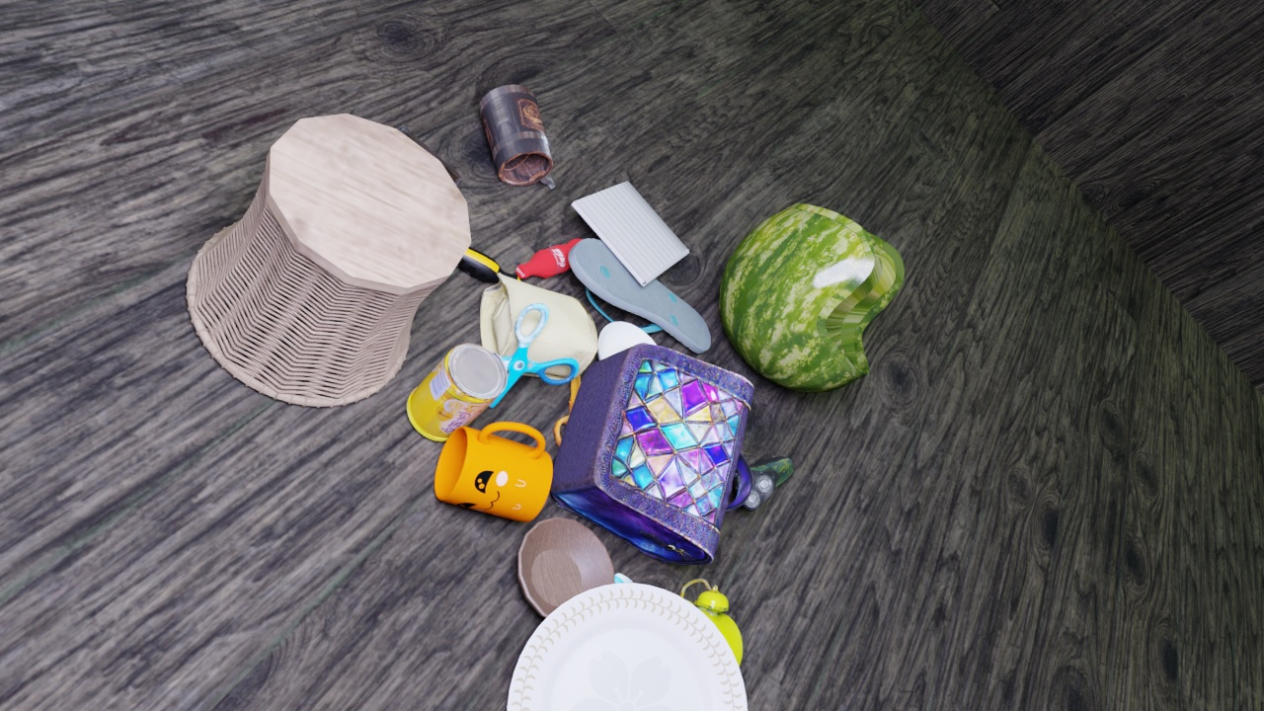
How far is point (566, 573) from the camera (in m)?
0.93
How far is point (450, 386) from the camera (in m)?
0.90
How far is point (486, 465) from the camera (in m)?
0.88
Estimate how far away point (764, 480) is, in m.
1.16
